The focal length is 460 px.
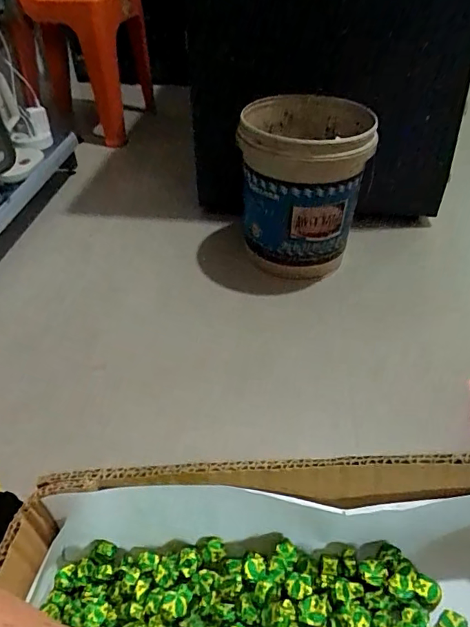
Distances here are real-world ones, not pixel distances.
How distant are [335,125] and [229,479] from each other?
2.926 ft

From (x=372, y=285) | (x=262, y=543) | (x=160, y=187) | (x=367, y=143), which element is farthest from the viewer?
(x=160, y=187)

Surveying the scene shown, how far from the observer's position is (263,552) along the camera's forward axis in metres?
0.24

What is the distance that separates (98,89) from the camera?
1.50 metres

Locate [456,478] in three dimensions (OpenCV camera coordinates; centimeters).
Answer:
(10.4, 7.7, 21.7)

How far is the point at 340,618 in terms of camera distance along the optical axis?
0.21 m

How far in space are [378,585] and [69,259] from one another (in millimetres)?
1182

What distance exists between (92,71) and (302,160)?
971mm

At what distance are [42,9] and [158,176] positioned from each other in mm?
566

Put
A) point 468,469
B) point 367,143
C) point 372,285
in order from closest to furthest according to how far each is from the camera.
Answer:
point 468,469 < point 367,143 < point 372,285

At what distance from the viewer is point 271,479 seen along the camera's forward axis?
230mm

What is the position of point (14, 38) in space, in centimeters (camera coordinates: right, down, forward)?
(-71.0, -88.5, 149.2)

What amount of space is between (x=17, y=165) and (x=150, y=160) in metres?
0.43

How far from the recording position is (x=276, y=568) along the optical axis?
22.8 centimetres

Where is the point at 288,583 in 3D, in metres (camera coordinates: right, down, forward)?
(0.026, 0.130, 0.223)

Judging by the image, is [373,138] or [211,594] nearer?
[211,594]

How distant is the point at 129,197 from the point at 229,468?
1.46 m

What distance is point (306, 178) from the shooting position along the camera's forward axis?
908 millimetres

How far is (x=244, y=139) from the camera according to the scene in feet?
2.96

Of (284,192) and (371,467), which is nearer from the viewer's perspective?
(371,467)

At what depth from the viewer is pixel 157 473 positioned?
0.779ft

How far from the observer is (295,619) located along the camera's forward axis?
21.2cm

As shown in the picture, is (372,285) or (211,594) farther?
(372,285)
